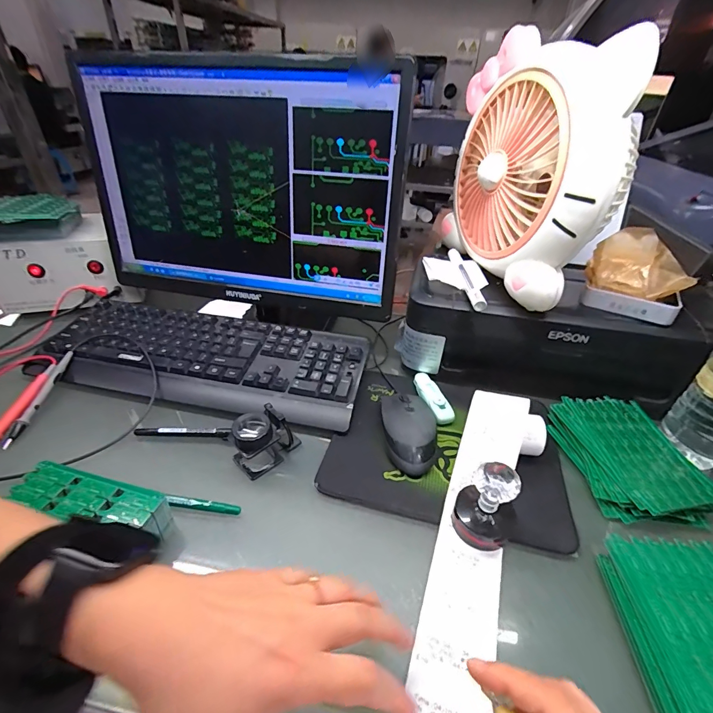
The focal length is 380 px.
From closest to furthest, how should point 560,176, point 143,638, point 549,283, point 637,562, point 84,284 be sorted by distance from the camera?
point 143,638, point 637,562, point 560,176, point 549,283, point 84,284

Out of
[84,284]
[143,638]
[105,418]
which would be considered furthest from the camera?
[84,284]

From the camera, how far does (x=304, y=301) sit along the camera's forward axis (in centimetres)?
54.6

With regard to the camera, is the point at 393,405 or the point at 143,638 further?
the point at 393,405

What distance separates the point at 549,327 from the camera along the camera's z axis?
0.449 meters

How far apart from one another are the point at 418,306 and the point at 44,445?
0.452 metres

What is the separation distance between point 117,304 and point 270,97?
37.2cm

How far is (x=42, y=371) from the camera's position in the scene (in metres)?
0.486

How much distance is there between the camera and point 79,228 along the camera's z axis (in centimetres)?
61.1

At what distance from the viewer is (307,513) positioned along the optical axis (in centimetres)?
36.4

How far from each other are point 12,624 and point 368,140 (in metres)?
0.491

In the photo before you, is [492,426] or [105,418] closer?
[492,426]

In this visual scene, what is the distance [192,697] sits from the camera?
0.170 meters

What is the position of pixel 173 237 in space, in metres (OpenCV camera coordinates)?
(-0.266, -0.173, 0.557)

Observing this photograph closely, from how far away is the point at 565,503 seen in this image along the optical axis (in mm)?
378

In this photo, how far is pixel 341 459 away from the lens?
1.359ft

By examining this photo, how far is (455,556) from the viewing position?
1.090ft

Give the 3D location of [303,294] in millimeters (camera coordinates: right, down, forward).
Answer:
(-75, -88, 541)

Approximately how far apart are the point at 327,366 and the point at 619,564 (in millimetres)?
348

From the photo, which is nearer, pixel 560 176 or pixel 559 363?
pixel 560 176

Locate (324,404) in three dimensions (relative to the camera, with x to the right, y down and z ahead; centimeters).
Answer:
(-3.8, 5.7, 45.6)

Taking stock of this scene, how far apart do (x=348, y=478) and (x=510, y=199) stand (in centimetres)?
36.3

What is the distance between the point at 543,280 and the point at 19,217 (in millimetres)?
691
